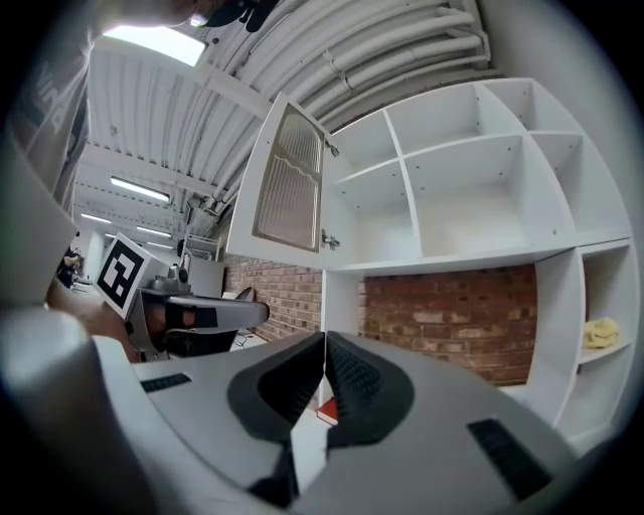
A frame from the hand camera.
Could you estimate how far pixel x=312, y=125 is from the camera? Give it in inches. 20.4
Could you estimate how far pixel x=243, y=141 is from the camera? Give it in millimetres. 1500
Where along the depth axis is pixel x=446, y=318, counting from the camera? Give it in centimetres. 47.6
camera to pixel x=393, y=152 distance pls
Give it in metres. 0.640
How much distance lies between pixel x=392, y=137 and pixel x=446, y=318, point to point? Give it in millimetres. 682
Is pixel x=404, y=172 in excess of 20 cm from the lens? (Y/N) Y
